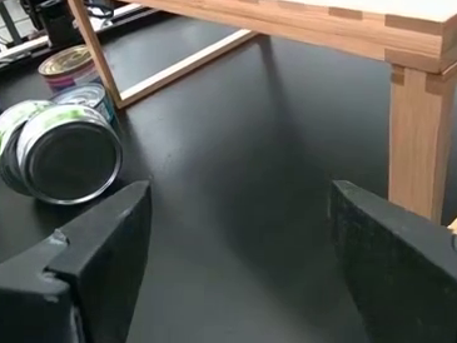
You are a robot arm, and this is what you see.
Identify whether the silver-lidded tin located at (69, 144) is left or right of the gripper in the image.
left

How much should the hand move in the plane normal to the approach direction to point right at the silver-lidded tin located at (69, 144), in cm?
left by 12.0 cm, then down by 7.3 cm

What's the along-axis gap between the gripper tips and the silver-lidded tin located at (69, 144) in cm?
21.4 cm

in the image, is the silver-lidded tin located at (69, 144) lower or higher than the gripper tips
higher

